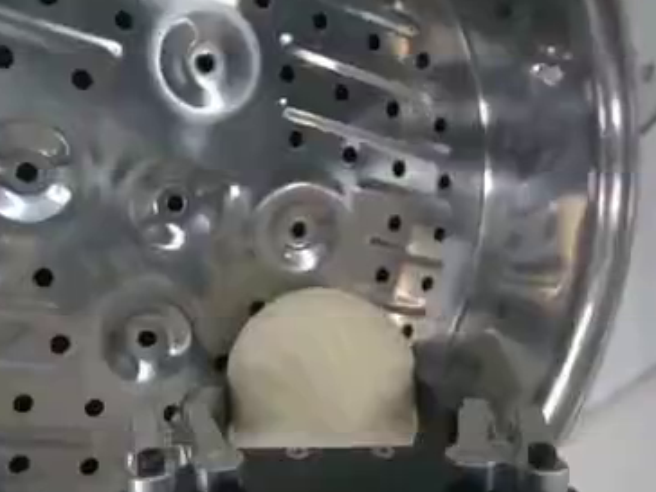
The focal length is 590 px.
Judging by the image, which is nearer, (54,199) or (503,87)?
(54,199)

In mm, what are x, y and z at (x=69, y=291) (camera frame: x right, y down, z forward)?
(-91, 16, 201)

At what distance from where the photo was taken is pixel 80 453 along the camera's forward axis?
0.212m

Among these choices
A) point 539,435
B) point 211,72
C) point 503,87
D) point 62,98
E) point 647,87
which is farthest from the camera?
point 647,87

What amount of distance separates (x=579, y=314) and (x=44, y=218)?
0.189 m

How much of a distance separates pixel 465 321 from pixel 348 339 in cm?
7.8

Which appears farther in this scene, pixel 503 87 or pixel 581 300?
pixel 503 87

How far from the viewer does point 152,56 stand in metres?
0.202

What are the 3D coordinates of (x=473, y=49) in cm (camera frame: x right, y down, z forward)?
(6.1, -8.2, 25.1)

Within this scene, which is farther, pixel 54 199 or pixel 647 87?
pixel 647 87

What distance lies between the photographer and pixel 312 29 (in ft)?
0.740

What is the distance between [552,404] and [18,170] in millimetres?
200

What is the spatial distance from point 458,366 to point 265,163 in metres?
0.118

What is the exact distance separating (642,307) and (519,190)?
1.271ft

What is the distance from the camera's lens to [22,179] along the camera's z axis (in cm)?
19.0

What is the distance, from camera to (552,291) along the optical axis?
0.223 m

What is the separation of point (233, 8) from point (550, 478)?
180 mm

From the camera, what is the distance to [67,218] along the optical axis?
197mm

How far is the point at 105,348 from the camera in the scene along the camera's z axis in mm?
210

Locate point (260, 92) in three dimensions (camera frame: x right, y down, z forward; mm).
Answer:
(-26, -57, 220)

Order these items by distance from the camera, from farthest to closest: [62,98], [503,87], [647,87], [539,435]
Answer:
[647,87] > [503,87] > [62,98] > [539,435]

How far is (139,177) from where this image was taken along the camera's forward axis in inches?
8.11

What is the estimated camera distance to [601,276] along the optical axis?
0.209 meters
